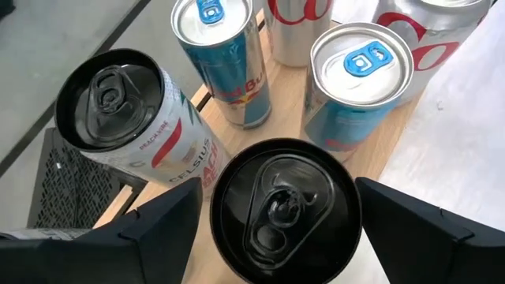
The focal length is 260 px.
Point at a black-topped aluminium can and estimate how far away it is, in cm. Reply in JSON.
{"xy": [127, 117], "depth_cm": 11.5}
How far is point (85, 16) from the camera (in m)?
1.70
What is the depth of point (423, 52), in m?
0.17
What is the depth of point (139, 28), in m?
1.58
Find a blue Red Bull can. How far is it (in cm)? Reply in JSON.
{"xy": [215, 26], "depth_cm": 15.1}
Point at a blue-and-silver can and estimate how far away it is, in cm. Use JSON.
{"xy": [360, 70], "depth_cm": 12.7}
